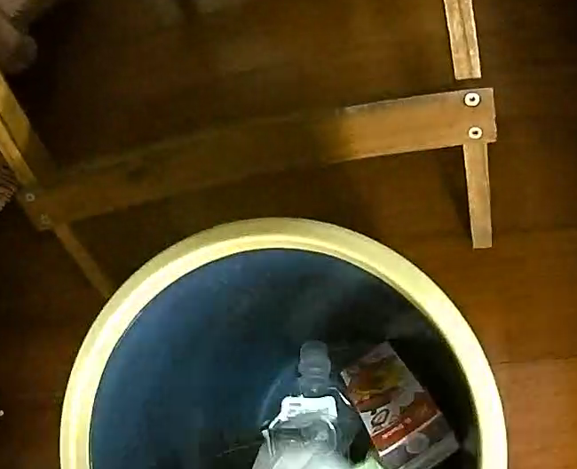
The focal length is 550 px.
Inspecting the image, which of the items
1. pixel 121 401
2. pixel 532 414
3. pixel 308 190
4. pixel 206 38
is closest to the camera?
pixel 121 401

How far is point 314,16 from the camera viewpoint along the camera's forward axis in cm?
63.8

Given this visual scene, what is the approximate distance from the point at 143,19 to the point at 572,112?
569mm

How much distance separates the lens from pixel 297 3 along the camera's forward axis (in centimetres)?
65.2

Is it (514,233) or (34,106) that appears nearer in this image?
(514,233)

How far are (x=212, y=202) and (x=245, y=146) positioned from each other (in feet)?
0.504

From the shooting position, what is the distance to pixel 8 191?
2.076 ft

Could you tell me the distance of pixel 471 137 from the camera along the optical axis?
364 millimetres

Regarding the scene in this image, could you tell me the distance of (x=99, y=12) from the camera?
761mm

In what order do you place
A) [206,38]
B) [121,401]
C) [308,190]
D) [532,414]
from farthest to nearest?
[206,38], [308,190], [532,414], [121,401]

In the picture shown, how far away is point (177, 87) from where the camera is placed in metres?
0.662

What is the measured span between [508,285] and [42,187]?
1.397 ft

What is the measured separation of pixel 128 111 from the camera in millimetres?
676

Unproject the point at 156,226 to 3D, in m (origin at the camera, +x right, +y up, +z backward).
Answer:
(-0.139, 0.012, -0.566)

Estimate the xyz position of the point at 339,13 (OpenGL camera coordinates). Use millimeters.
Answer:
(58, 273, -629)

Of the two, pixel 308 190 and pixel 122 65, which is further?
pixel 122 65

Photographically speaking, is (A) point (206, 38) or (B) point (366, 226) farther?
(A) point (206, 38)

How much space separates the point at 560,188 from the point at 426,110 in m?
0.180

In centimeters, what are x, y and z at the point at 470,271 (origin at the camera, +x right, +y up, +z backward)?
(15.7, -2.9, -45.5)

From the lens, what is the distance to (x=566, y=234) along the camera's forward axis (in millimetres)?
438

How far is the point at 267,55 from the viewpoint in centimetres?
63.7

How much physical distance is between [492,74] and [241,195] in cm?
28.2

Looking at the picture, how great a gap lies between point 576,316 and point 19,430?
61.0 centimetres
